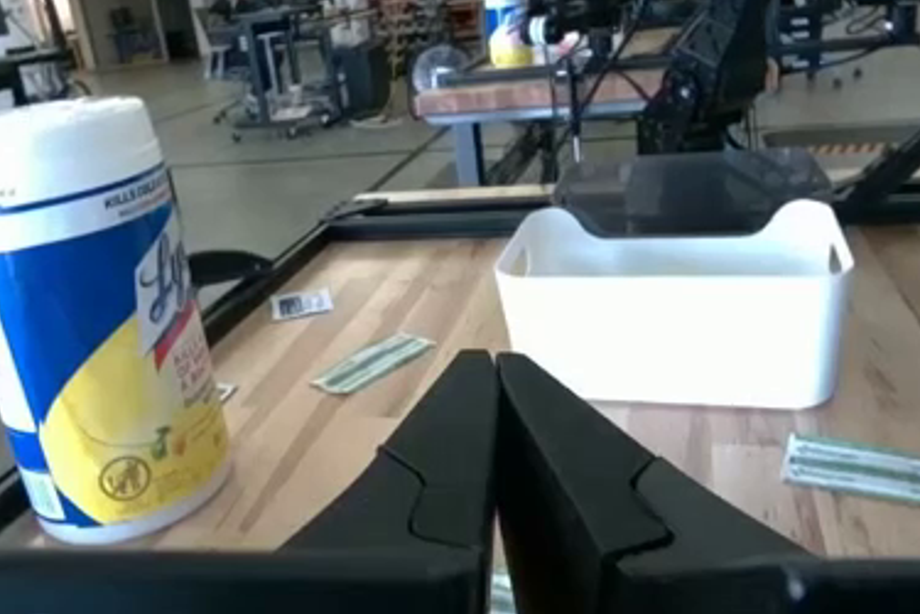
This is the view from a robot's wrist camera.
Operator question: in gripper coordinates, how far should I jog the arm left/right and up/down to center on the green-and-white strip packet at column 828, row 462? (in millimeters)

right 180, down 169

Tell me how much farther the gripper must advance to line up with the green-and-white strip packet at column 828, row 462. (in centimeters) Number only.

23

